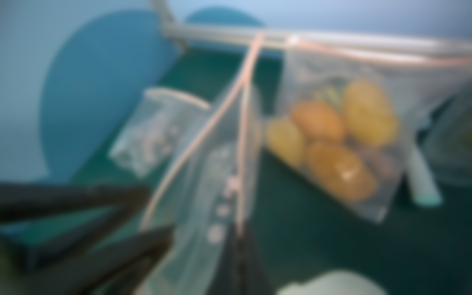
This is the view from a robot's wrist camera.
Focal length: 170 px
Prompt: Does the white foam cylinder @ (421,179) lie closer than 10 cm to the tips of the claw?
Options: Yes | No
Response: No

